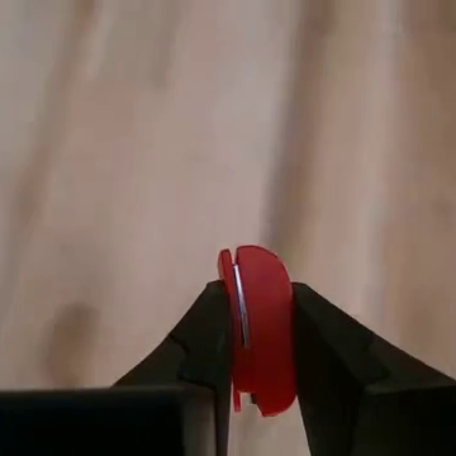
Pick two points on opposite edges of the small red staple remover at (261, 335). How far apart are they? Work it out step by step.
Actual size ≈ 4.2 cm
Edges: (252, 244), (270, 415)
Size in the image = √((270 - 252)² + (415 - 244)²) = 172 px
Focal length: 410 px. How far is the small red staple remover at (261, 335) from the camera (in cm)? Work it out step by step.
Depth = focal length × actual size / size in the image = 410 × 4.2 / 172 = 10.0 cm
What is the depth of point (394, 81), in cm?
17.4
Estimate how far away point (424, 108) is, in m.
0.17
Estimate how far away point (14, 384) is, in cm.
14.8
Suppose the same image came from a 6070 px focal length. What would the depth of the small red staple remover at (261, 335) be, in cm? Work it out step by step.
Depth = focal length × actual size / size in the image = 6070 × 4.2 / 172 = 148.2 cm
